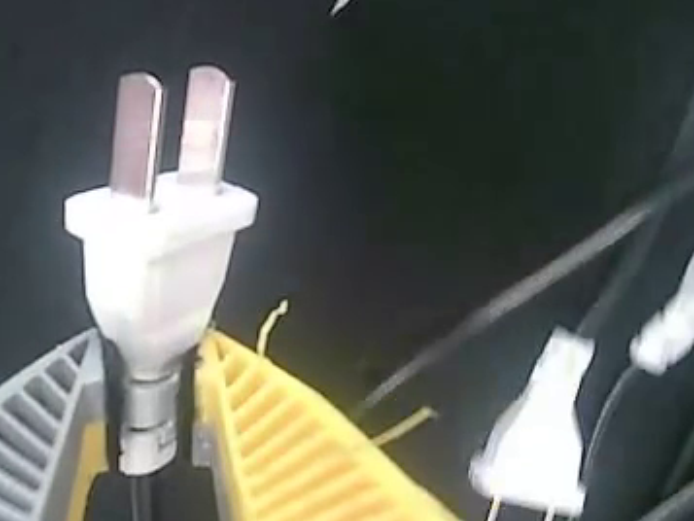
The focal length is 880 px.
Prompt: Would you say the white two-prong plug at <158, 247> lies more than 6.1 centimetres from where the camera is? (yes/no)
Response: Yes

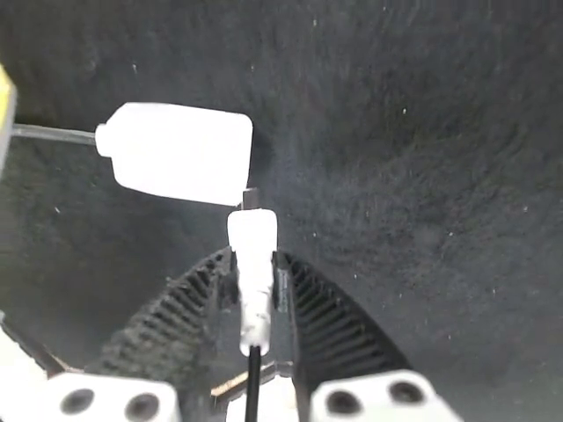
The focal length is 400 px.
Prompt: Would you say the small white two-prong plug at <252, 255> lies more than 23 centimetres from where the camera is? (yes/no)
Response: No

